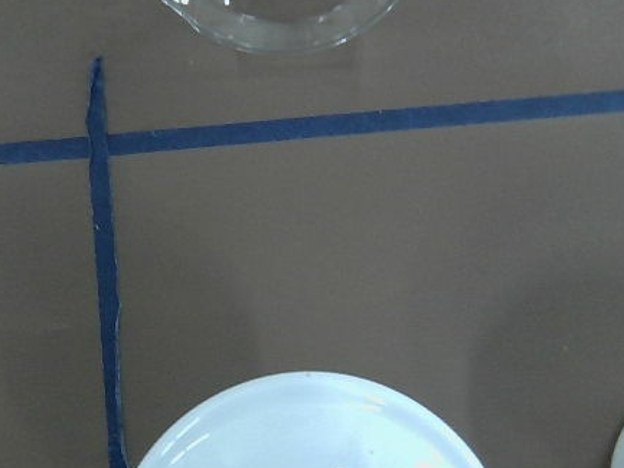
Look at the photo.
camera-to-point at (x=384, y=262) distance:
32.6 cm
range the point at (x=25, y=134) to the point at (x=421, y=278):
20.7 cm
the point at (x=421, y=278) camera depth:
32.5 cm
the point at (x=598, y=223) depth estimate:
33.1 cm
